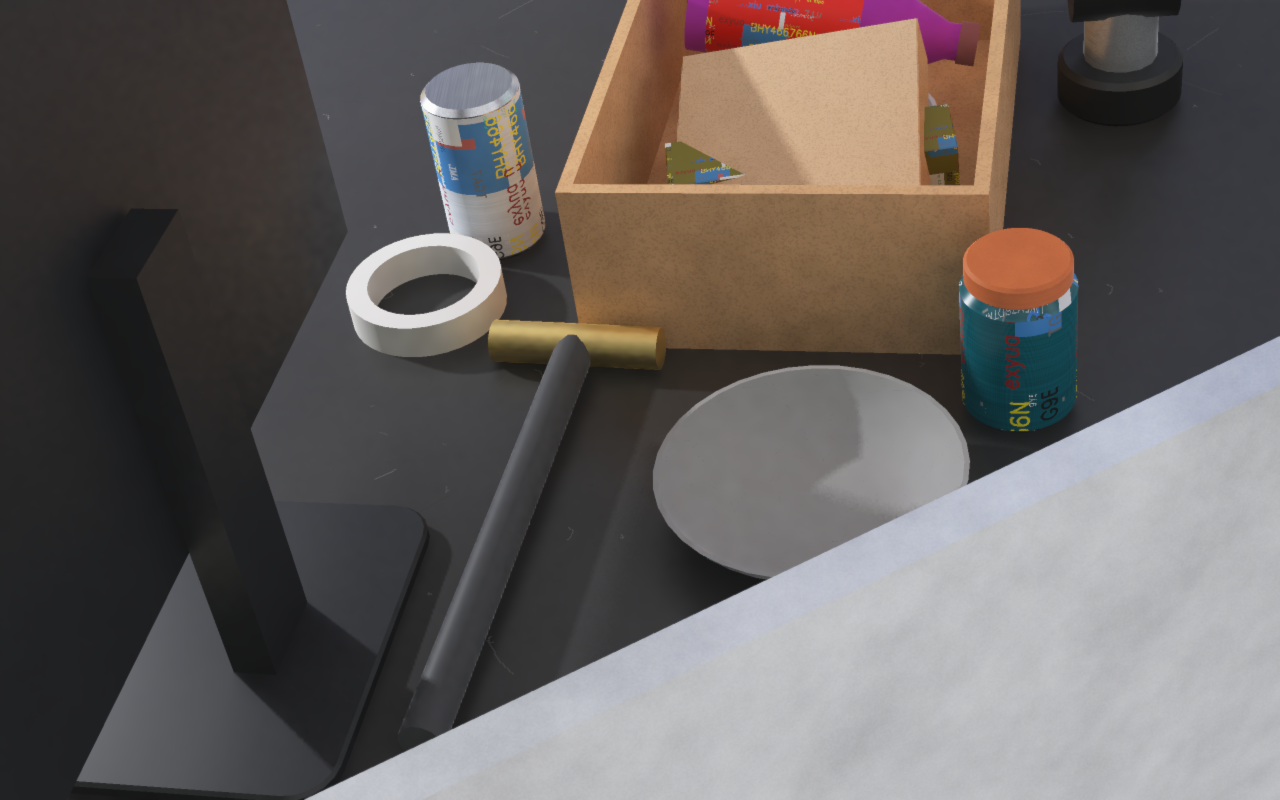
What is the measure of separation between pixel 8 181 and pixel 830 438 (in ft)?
1.699

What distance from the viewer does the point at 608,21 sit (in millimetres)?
1624

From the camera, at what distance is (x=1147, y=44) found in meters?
1.400

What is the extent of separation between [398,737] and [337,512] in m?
0.192

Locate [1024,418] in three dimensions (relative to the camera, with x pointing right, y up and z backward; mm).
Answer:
(223, -11, -1176)

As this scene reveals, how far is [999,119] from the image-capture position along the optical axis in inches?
49.75

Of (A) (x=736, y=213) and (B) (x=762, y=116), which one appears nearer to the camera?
(A) (x=736, y=213)

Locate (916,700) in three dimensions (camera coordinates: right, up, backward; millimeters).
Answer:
(94, -103, -691)

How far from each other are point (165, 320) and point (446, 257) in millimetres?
431

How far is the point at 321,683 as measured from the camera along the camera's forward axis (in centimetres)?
109.2

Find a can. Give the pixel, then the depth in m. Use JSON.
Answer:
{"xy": [484, 157], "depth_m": 1.332}

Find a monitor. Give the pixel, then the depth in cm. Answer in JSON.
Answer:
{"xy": [168, 415], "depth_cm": 98.4}

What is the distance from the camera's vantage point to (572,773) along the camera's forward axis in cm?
62.6

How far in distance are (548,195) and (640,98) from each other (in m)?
0.099

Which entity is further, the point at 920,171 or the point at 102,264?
the point at 920,171

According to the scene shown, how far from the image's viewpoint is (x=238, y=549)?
104.8 centimetres

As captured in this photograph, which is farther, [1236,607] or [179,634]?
[179,634]

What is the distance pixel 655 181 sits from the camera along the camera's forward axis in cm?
143.5

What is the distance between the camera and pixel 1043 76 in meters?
1.482
